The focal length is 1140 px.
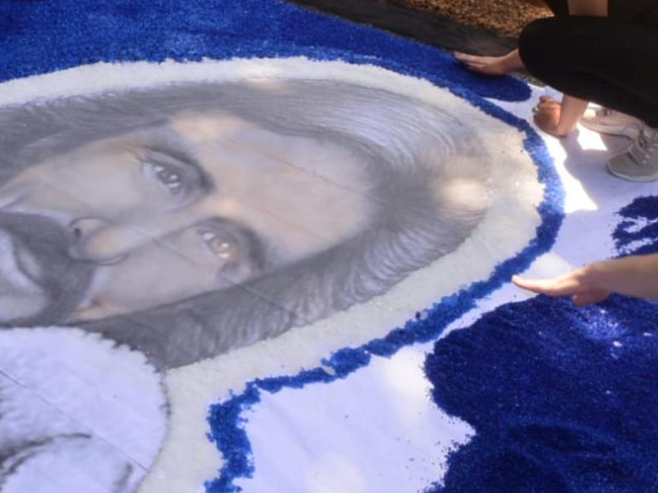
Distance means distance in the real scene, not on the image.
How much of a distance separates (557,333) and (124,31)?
1.71 m

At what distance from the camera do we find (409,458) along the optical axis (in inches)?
85.1

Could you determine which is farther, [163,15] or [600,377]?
[163,15]

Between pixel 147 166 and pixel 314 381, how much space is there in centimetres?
84

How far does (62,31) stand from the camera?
3477mm

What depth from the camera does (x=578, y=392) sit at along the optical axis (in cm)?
239

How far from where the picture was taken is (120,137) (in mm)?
2944

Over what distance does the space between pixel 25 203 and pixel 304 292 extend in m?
0.70

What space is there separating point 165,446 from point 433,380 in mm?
590

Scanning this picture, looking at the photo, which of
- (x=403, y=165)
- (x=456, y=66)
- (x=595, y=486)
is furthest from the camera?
(x=456, y=66)

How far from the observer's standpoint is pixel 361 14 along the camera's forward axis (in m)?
3.86

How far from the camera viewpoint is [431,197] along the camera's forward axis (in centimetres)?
294

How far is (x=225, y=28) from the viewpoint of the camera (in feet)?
11.9

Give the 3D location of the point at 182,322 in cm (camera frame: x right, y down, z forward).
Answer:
(-31, 16, 239)

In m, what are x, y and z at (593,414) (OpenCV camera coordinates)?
(0.51, 0.33, 2.33)

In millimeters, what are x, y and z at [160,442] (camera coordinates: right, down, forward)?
(-311, 362, 2089)

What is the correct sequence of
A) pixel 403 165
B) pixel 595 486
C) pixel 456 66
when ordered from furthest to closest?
pixel 456 66
pixel 403 165
pixel 595 486

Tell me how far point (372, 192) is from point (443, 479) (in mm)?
970

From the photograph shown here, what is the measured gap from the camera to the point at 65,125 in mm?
2966

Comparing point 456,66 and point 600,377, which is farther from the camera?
point 456,66

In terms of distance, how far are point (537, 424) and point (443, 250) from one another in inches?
23.6

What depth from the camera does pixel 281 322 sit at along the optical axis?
2.45m
